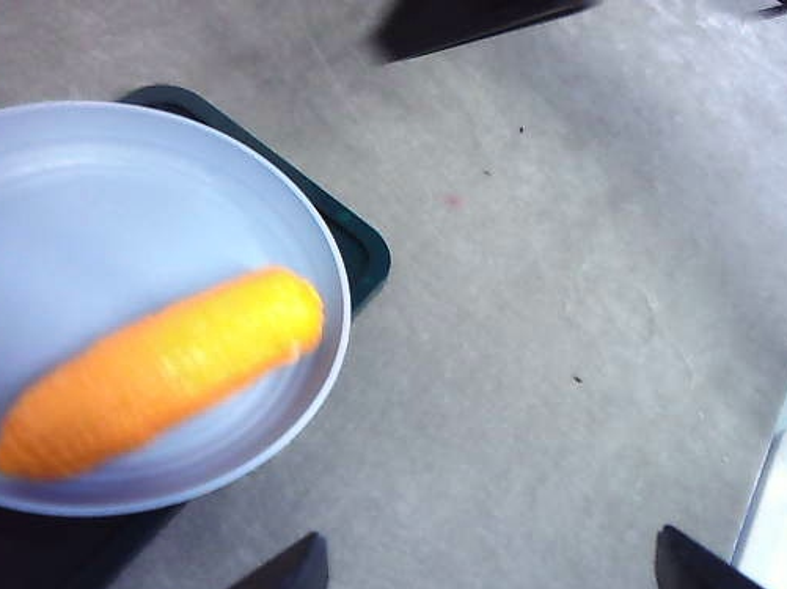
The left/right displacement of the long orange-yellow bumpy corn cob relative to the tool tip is 12.7 centimeters to the left.
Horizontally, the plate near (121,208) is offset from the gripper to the left.
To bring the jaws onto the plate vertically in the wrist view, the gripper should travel 2.6 centimeters up.
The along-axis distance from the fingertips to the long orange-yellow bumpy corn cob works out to 18.0 centimeters.
